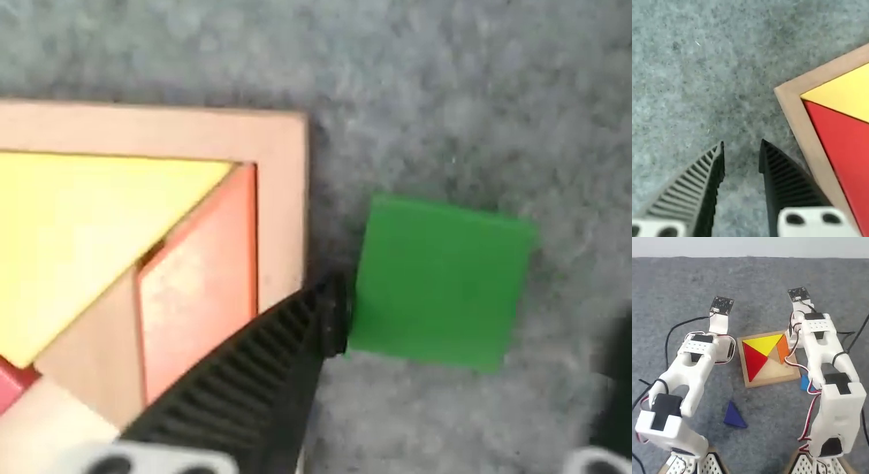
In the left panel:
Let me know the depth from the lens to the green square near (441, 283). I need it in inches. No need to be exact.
Its depth is about 5 inches.
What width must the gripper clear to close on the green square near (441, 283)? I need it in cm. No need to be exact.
4 centimeters or so.
